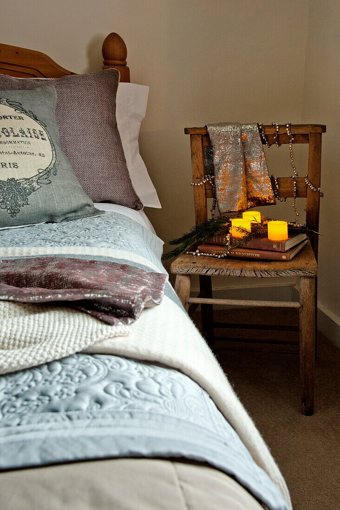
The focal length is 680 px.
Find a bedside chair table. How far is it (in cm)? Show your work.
Location: (260, 267)
Edge pixels: (264, 126), (305, 414)
Apparent span = √((305 − 264)² + (414 − 126)²) = 291 px
True span ≈ 76.1 cm
Distance from the camera = focal length × true span / apparent span = 680 × 76.1 / 291 = 177.8 cm
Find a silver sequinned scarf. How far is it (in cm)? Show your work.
Location: (238, 167)
Edge pixels: (229, 123), (248, 208)
Apparent span = √((248 − 229)² + (208 − 123)²) = 87 px
True span ≈ 24.4 cm
Distance from the camera = focal length × true span / apparent span = 680 × 24.4 / 87 = 190.7 cm
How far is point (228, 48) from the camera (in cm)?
225.8
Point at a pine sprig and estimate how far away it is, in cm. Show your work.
Location: (223, 226)
Edge pixels: (169, 243), (318, 232)
Apparent span = √((318 − 169)² + (243 − 232)²) = 149 px
True span ≈ 41.7 cm
Distance from the camera = focal length × true span / apparent span = 680 × 41.7 / 149 = 190.3 cm
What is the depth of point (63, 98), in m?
1.87
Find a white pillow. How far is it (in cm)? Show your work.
Location: (130, 138)
Edge pixels: (127, 83), (146, 206)
Apparent span = √((146 − 127)² + (206 − 83)²) = 124 px
True span ≈ 38.0 cm
Distance from the camera = focal length × true span / apparent span = 680 × 38.0 / 124 = 208.4 cm
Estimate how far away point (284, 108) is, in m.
2.32
